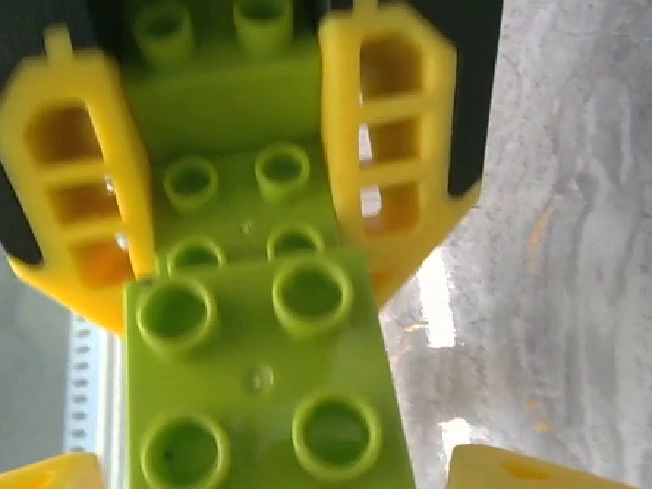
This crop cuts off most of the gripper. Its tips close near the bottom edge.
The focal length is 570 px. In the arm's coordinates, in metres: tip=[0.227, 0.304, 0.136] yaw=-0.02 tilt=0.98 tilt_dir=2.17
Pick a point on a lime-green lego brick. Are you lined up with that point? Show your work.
Lime-green lego brick: pixel (248, 379)
Going straight down, the gripper lands at: (275, 476)
Gap right in the picture ≈ 0.014 m (measured in the arm's xy plane; from this camera angle, the point appears left of the landing spot)
Gap up in the picture ≈ 0.013 m
Picture right, in the arm's axes = (cos(yaw), sin(yaw)) = (cos(-0.02), sin(-0.02)) = (1.000, -0.020)
Picture up, in the arm's axes = (-sin(yaw), cos(yaw)) = (0.020, 1.000)
Move = gap right × picture right + gap up × picture up = 0.014 × (1.000, -0.020) + 0.013 × (0.020, 1.000) = (0.014, 0.013) m
Target = tip + move = (0.227, 0.304) + (0.014, 0.013) = (0.241, 0.317) m
Distance to move = √(0.014² + 0.013²) = 0.019 m
Lined up (within 0.02 m)? 0.019 < 0.02, so yes
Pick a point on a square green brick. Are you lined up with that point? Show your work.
Square green brick: pixel (232, 215)
Going straight down, the gripper lands at: (275, 476)
Gap right in the picture ≈ 0.001 m
Gap up in the picture ≈ 0.042 m
Picture right, in the arm's axes = (cos(yaw), sin(yaw)) = (cos(-0.02), sin(-0.02)) = (1.000, -0.020)
Picture up, in the arm's axes = (-sin(yaw), cos(yaw)) = (0.020, 1.000)
Move = gap right × picture right + gap up × picture up = 0.001 × (1.000, -0.020) + 0.042 × (0.020, 1.000) = (0.002, 0.042) m
Target = tip + move = (0.227, 0.304) + (0.002, 0.042) = (0.229, 0.346) m
Distance to move = √(0.002² + 0.042²) = 0.042 m
Lined up (within 0.02 m)? 0.042 ≥ 0.02, so no
